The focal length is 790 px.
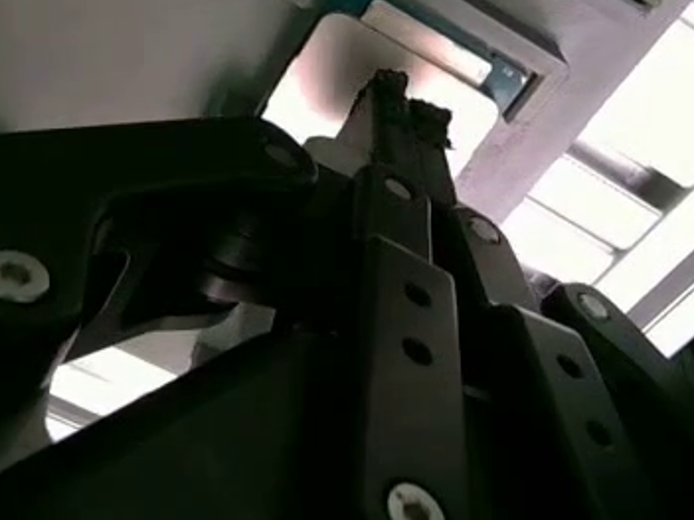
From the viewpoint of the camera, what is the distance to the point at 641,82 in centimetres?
18.0

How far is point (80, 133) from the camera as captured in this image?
96 millimetres

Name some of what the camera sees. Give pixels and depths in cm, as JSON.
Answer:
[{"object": "cpu", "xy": [441, 42], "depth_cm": 15.5}]

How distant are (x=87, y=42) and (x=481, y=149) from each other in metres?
0.091

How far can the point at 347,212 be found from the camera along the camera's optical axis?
0.114 m

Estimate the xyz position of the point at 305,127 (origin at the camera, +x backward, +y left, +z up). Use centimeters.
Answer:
(-16.6, 0.9, 2.8)

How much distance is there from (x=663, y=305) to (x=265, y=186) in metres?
0.152

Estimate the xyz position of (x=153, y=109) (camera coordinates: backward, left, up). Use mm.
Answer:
(-178, 45, 35)

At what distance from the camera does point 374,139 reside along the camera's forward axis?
0.140m

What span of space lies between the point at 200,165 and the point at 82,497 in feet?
0.165

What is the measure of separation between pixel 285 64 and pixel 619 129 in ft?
0.275

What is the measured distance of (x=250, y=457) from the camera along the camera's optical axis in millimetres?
72

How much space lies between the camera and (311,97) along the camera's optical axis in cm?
16.1

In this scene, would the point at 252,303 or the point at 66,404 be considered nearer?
the point at 252,303

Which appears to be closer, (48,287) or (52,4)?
(48,287)

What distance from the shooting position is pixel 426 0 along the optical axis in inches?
6.01

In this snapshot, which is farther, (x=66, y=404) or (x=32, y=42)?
(x=66, y=404)

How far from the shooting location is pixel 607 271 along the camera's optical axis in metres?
0.214
